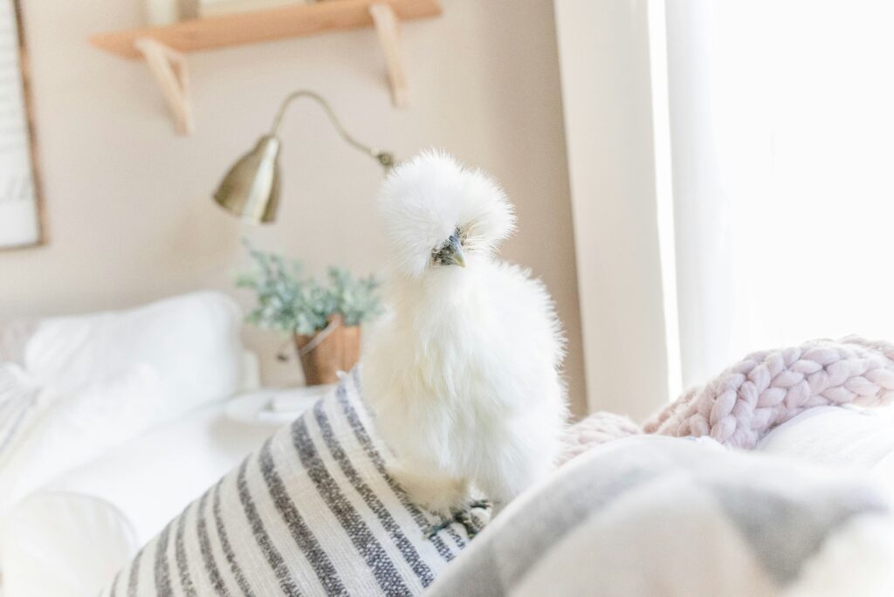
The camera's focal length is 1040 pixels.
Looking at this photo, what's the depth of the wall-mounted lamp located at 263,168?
It's 188.1 cm away.
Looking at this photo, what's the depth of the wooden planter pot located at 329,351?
It's 188.0 cm away.
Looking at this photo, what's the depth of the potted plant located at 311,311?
It's 187.4 cm away.
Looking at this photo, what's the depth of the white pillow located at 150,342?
It's 192.2 cm away.
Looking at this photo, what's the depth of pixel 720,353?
It's 150.3 cm away.
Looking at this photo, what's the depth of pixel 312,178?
It's 208.4 cm away.
